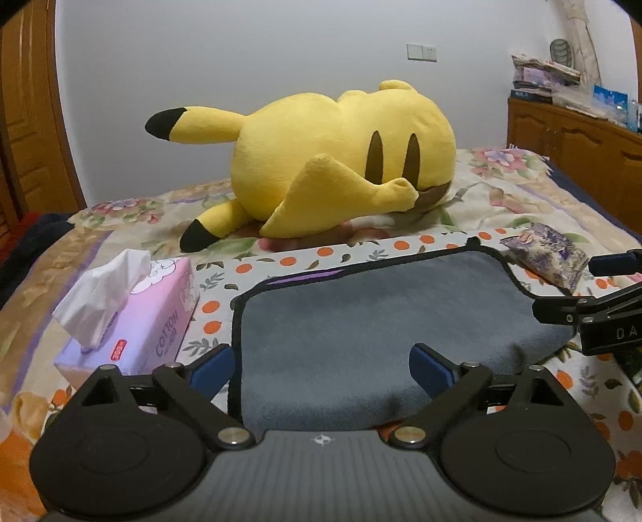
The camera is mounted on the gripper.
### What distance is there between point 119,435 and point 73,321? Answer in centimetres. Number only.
15.7

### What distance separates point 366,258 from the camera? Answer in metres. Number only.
0.361

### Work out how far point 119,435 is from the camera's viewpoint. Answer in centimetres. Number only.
5.0

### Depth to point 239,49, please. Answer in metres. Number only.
1.060

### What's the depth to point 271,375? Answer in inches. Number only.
8.0

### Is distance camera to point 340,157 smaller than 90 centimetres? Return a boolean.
True

